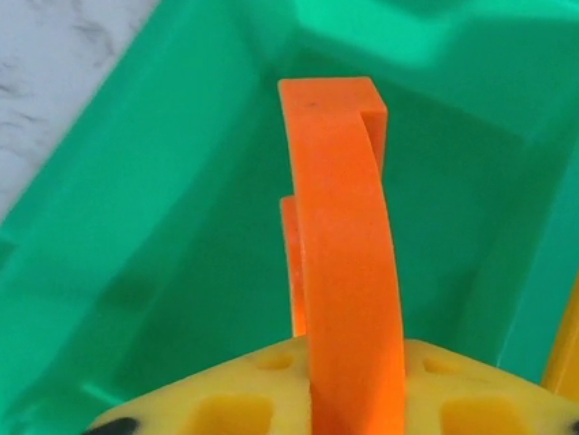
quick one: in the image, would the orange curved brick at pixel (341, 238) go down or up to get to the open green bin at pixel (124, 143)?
Up.

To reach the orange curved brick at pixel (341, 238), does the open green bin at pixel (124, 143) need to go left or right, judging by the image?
Right.

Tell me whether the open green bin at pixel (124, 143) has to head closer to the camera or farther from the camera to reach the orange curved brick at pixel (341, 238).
Closer.

